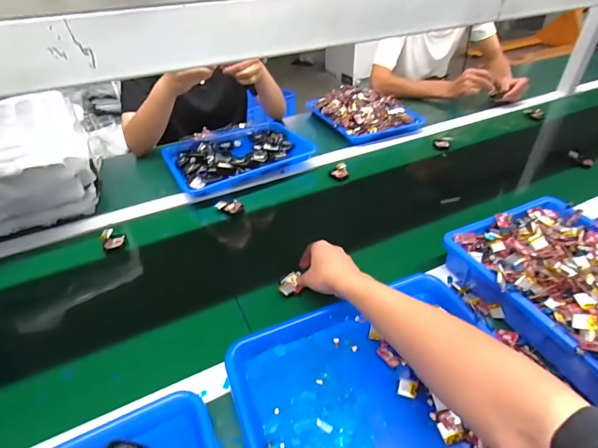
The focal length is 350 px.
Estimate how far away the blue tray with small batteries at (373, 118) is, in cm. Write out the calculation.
Edges: (306, 102), (424, 123)
True size ≈ 35.8 cm
Size in pixels = √((424 - 306)² + (123 - 102)²) = 120 px
Depth = focal length · true size / size in pixels = 350 · 35.8 / 120 = 104.4 cm
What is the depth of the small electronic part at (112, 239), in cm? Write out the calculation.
Edges: (100, 238), (126, 238)
True size ≈ 4.9 cm
Size in pixels = 126 - 100 = 26 px
Depth = focal length · true size / size in pixels = 350 · 4.9 / 26 = 66.0 cm
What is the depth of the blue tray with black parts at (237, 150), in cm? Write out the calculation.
Edges: (171, 174), (308, 140)
True size ≈ 35.5 cm
Size in pixels = √((308 - 171)² + (174 - 140)²) = 141 px
Depth = focal length · true size / size in pixels = 350 · 35.5 / 141 = 88.1 cm
